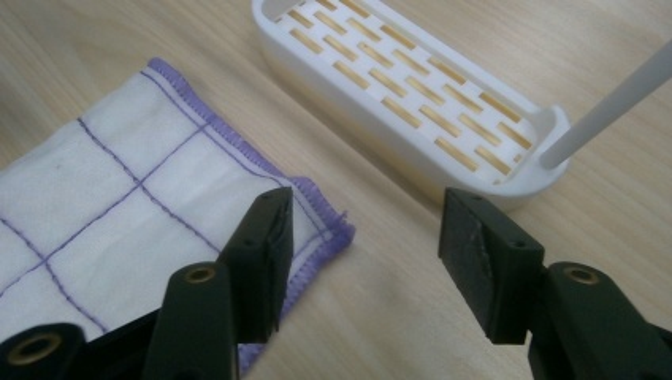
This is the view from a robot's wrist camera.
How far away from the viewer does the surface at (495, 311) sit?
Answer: 7.4 cm.
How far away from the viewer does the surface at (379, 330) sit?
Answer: 13.5 cm.
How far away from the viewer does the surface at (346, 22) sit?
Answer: 18.3 cm.
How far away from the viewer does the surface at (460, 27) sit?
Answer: 20.0 cm.
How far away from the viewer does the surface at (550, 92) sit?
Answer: 18.3 cm.
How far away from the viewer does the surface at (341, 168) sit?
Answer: 16.2 cm.
